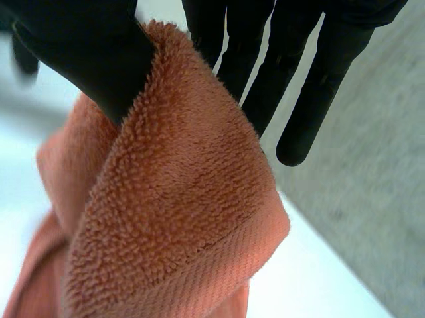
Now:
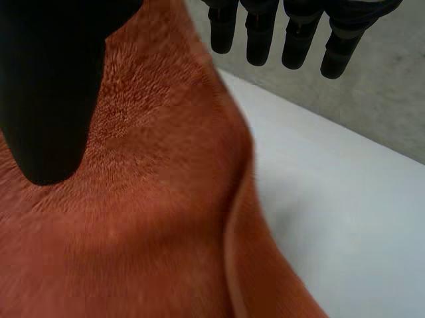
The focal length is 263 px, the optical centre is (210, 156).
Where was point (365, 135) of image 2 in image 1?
[292, 204]
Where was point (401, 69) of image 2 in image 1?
[327, 167]
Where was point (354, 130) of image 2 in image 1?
[286, 197]
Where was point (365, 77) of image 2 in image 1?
[305, 163]
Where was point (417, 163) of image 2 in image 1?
[317, 236]
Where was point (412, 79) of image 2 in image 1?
[331, 177]
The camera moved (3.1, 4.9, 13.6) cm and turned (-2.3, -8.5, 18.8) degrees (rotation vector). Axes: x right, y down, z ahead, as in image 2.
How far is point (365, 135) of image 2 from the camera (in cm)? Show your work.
Same point in image 1: (292, 204)
Lens distortion: small
Without the rotation = (292, 204) rotated by (2.3, 8.5, -18.8) degrees = (346, 159)
Shift in y = 159 − 135 = 24 px
Pixels from centre = 159 − 156 = 3 px
Depth = (focal length × move down − pixels from centre × move ahead) ÷ shift = (263 × 4.9 − 3 × 13.6) ÷ 24 = (1288.7 − 40.8) ÷ 24 = 1247.9 ÷ 24 = 52.0 cm
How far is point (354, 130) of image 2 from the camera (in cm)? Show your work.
Same point in image 1: (286, 197)
Lens distortion: small
Without the rotation = (286, 197) rotated by (2.3, 8.5, -18.8) degrees = (338, 154)
Shift in y = 154 − 130 = 24 px
Pixels from centre = 154 − 156 = -2 px
Depth = (focal length × move down − pixels from centre × move ahead) ÷ shift = (263 × 4.9 − (-2) × 13.6) ÷ 24 = (1288.7 − (-27.2)) ÷ 24 = 1315.9 ÷ 24 = 54.8 cm
